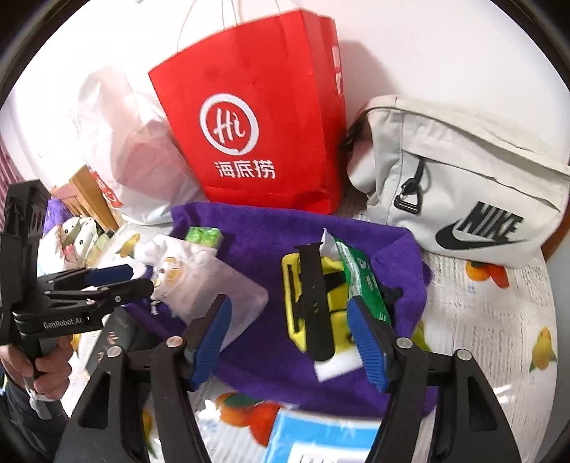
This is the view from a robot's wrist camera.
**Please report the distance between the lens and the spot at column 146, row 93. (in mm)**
It's about 310 mm away.

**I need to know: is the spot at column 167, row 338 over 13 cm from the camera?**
yes

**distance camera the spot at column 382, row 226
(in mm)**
That's 243 mm.

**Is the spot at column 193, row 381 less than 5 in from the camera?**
yes

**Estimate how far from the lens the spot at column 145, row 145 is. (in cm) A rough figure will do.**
It's about 28 cm away.

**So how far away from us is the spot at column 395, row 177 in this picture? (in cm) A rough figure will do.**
About 22 cm from the camera.

